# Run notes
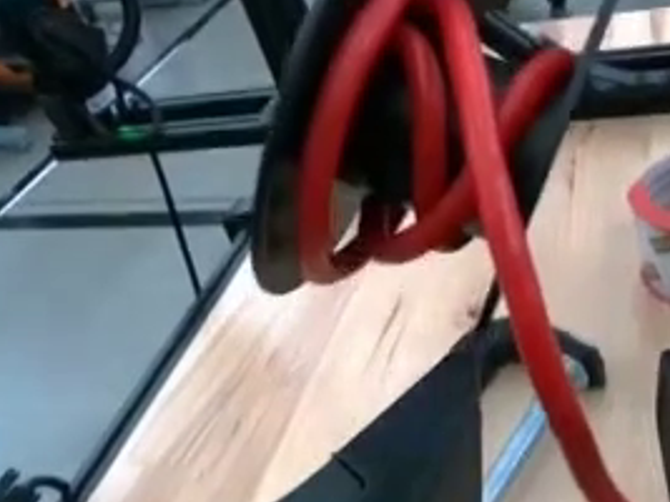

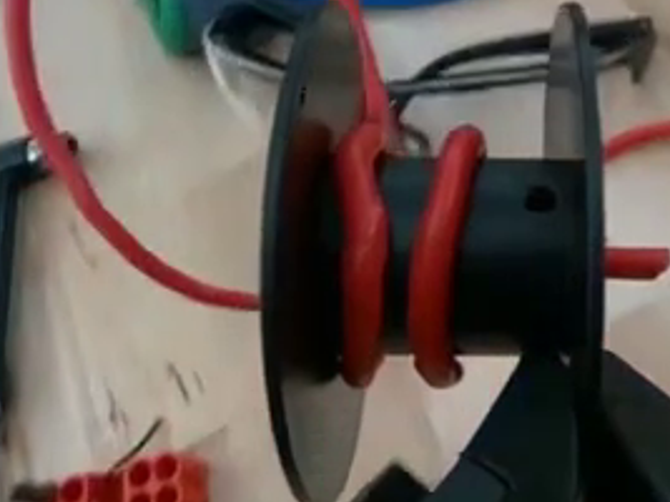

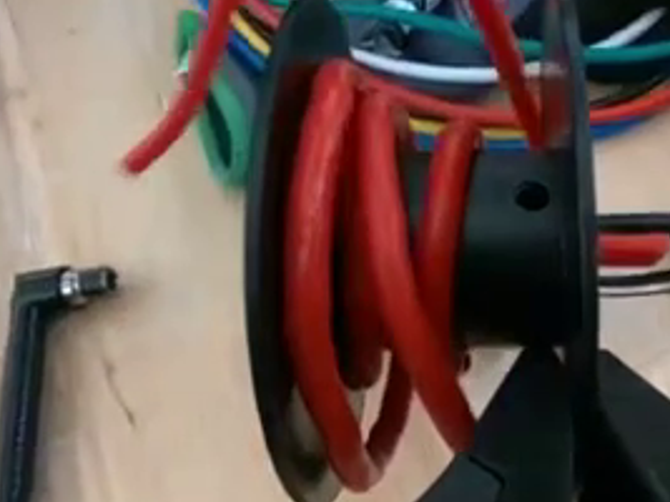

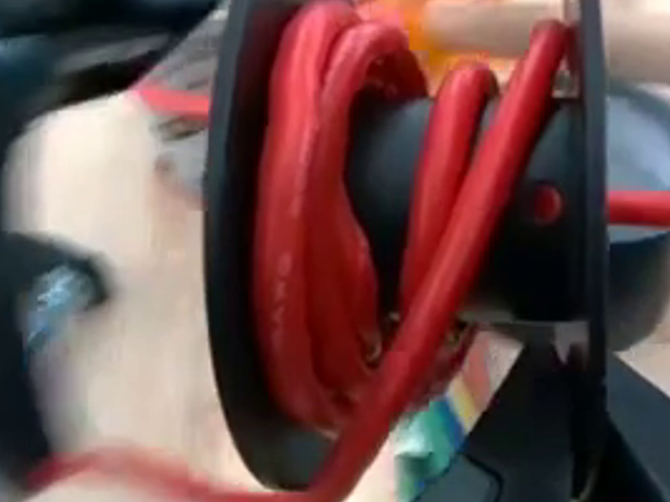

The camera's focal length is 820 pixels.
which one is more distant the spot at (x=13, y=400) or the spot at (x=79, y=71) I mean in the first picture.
the spot at (x=13, y=400)
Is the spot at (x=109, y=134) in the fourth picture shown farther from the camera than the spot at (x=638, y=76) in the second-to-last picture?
yes
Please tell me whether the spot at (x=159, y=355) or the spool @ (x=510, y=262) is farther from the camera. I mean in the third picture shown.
the spot at (x=159, y=355)
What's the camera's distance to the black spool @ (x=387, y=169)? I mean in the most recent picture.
0.108 m
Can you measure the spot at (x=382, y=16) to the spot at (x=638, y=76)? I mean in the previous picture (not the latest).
0.085 m
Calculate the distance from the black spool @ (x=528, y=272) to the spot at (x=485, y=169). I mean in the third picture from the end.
0.018 m
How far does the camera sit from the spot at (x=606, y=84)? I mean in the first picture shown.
0.589 m
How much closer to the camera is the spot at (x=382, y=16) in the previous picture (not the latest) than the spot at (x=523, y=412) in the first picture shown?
0.133 m
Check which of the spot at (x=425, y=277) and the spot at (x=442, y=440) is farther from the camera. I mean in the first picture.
the spot at (x=425, y=277)
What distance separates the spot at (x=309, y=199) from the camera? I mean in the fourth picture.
0.102 m
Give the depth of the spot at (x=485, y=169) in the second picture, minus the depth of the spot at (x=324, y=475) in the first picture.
0.044 m
